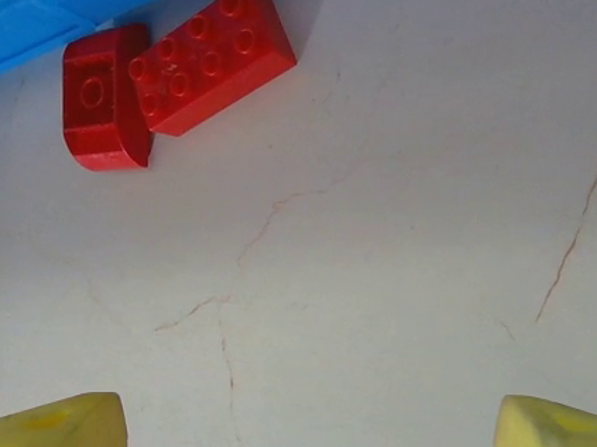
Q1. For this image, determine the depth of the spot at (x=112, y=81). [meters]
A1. 0.232 meters

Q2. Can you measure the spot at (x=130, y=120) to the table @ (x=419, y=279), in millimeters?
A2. 136 millimeters

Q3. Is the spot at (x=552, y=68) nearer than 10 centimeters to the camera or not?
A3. No

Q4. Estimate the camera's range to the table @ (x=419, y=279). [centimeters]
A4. 19.6 centimeters

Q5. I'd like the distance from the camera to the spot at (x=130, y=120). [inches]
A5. 9.2 inches

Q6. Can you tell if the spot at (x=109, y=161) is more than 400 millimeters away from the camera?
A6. No

